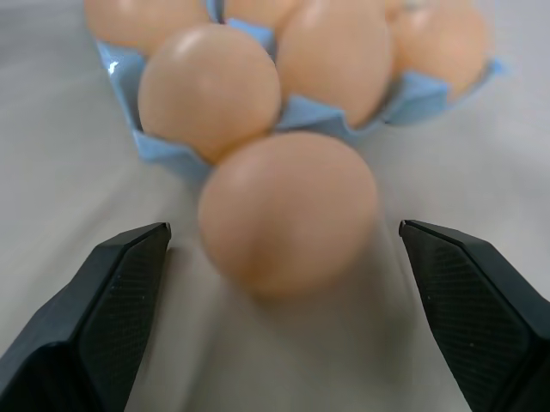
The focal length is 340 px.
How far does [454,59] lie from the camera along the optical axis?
0.11 meters

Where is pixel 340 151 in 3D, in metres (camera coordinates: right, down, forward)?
(0.017, -0.014, 0.085)

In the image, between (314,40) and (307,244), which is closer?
(307,244)

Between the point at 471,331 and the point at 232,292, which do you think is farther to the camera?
the point at 232,292

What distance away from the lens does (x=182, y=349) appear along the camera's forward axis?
0.288ft

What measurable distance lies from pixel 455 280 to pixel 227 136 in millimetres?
63

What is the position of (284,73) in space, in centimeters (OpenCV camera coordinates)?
(0.4, -4.1, 10.6)

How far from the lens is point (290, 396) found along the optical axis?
0.08m

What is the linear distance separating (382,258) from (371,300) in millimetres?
14

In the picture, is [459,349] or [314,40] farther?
[314,40]

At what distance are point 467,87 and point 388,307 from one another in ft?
0.27

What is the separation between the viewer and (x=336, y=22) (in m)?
0.10

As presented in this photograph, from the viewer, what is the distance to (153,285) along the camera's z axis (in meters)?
0.08

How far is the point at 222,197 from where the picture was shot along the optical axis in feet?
0.26

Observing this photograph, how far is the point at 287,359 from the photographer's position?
86mm

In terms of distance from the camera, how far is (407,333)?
8.9 cm

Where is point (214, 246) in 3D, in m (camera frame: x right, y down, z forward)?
(-0.013, 0.009, 0.078)

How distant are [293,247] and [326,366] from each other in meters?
0.03

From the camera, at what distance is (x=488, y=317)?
6.3 cm

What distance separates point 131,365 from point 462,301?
0.07m

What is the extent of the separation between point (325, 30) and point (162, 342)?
0.328 feet
